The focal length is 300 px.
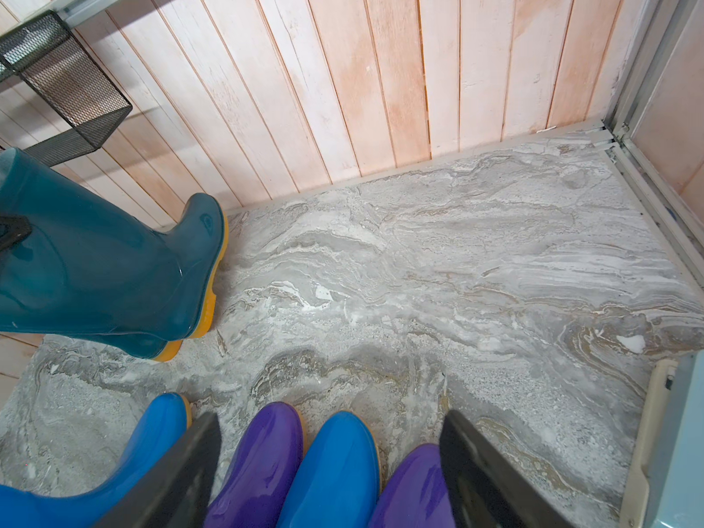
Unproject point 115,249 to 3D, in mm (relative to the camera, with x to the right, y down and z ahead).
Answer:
(-291, -17, 344)

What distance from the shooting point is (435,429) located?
330 mm

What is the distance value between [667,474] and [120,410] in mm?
657

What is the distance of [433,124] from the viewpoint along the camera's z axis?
515 millimetres

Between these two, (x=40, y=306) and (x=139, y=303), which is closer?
(x=40, y=306)

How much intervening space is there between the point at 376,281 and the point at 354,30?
13.25 inches

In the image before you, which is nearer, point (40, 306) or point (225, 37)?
point (40, 306)

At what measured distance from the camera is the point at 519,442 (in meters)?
0.306

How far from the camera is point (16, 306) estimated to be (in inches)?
10.22

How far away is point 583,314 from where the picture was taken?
0.346 m

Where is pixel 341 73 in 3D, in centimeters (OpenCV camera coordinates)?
(-1.8, -27.8, 46.0)

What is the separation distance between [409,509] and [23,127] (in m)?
0.861

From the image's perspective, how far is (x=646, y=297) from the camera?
33.8cm

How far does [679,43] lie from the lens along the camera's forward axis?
0.387m

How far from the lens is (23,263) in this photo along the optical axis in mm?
263

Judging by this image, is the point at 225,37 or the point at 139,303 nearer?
the point at 139,303

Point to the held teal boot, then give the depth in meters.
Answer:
[78, 255], 0.305 meters

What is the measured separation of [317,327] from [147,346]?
0.272 metres

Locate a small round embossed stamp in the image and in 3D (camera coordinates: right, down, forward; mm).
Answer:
(203,222), at (-248, -65, 476)
